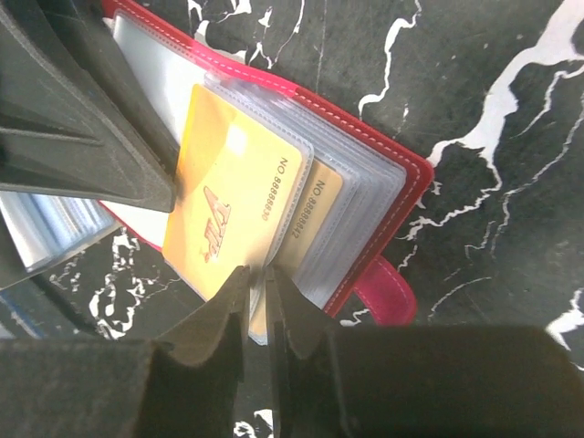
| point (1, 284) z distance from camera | 201 mm |
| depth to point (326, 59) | 140 mm |
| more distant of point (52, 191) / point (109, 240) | point (109, 240) |
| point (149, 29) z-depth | 157 mm |
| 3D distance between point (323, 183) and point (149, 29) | 100 mm |
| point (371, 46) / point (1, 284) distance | 216 mm |
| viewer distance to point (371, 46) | 132 mm |
